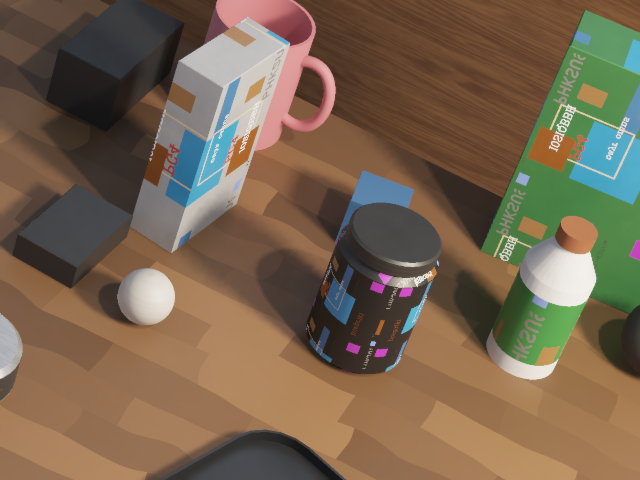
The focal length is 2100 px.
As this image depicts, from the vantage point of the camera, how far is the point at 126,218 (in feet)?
5.36

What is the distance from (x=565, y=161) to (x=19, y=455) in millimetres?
526

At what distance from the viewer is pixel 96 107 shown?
5.712 feet

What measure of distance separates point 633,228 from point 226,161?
13.44 inches

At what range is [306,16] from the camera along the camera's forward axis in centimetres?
177.3

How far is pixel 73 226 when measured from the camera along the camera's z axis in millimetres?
1608

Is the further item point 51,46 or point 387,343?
point 51,46

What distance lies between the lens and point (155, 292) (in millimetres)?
1553

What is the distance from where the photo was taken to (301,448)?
1.51 m

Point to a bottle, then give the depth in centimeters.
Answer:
[545,301], 161.2 centimeters

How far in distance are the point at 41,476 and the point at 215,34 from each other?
46.4cm

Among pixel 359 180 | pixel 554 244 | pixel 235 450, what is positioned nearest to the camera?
pixel 235 450

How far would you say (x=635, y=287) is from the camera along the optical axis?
1.75 m

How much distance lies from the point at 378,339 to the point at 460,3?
641 mm

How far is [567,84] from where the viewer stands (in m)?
1.66

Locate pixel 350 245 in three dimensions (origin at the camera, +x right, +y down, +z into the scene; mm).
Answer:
(23, 4, 1552)

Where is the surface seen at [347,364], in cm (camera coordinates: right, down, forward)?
(2.1, 9.5, 159.4)

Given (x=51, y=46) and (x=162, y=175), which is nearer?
(x=162, y=175)
